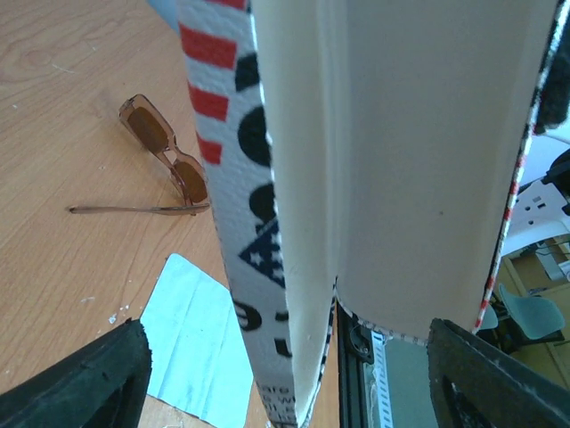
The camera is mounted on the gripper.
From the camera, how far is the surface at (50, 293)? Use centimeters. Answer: It's 25.8 cm away.
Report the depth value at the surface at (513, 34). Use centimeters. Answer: Depth: 8.7 cm.
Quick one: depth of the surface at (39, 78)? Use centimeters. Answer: Close to 33.8 cm.
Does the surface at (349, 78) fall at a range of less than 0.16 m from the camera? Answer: yes
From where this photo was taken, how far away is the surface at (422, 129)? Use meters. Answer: Approximately 0.101 m.
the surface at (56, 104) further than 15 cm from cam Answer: yes
